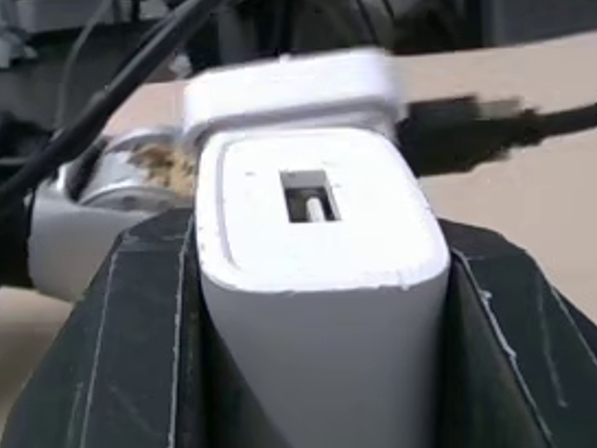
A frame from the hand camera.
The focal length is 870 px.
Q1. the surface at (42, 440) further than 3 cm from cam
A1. yes

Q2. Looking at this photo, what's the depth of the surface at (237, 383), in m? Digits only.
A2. 0.076

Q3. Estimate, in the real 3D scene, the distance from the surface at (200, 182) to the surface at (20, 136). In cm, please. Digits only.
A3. 22.8

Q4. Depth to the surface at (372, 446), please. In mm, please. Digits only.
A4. 80

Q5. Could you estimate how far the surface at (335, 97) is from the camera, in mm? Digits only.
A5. 129

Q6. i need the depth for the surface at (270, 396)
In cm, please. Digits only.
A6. 7.6

